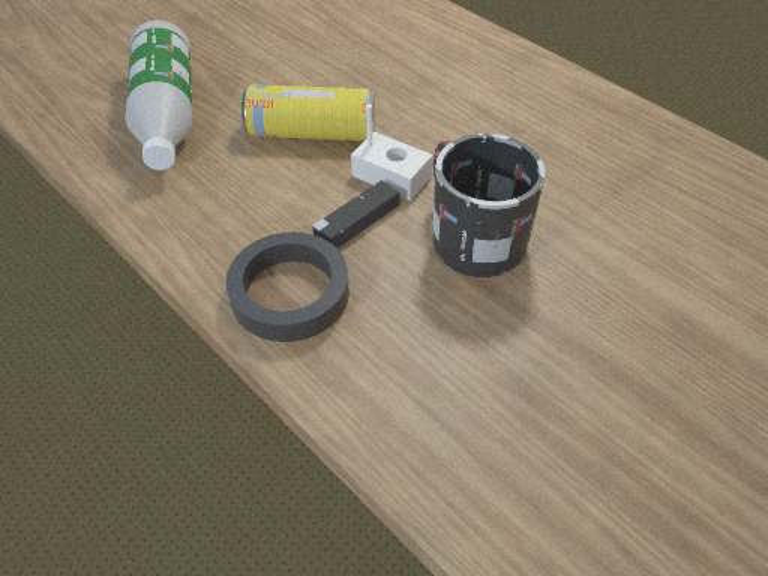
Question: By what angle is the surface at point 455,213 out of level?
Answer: 90 deg

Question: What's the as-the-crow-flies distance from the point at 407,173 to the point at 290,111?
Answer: 5.6 inches

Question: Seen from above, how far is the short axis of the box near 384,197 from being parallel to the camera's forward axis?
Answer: 44 deg

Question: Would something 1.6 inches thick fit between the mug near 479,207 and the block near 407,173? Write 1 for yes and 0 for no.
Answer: 0

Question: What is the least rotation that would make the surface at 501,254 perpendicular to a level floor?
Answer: 2 deg

